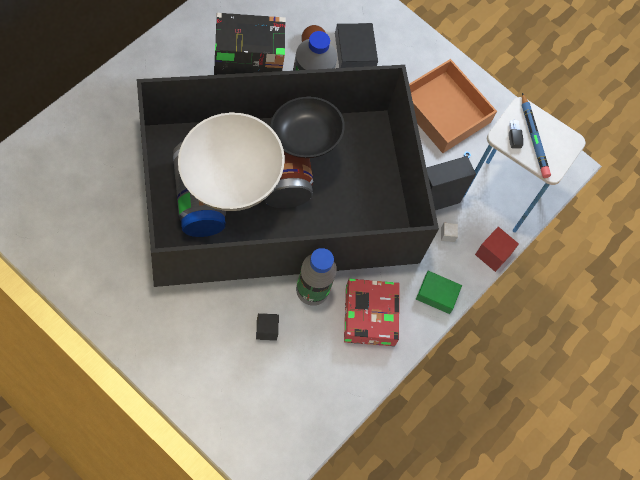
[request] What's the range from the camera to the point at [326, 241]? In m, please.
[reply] 1.3
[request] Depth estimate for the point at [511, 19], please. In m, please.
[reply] 2.5
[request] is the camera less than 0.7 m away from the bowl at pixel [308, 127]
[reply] No.
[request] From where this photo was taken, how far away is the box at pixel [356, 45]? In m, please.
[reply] 1.6
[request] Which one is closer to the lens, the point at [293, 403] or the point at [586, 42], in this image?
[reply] point at [293, 403]
